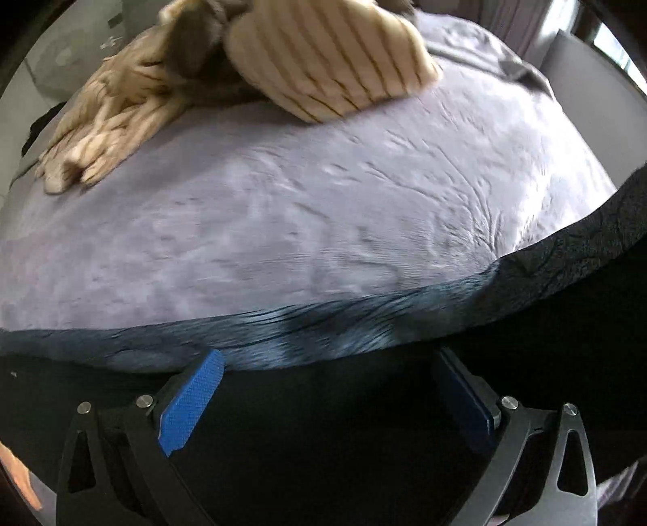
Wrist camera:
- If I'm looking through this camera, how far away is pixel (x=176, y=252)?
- 0.166 meters
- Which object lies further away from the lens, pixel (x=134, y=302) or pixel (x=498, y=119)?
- pixel (x=498, y=119)
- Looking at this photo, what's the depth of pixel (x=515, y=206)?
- 0.149 meters
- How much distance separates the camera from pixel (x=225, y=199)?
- 0.180 meters
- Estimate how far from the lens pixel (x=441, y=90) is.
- 0.190 meters
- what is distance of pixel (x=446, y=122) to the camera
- 0.181 meters
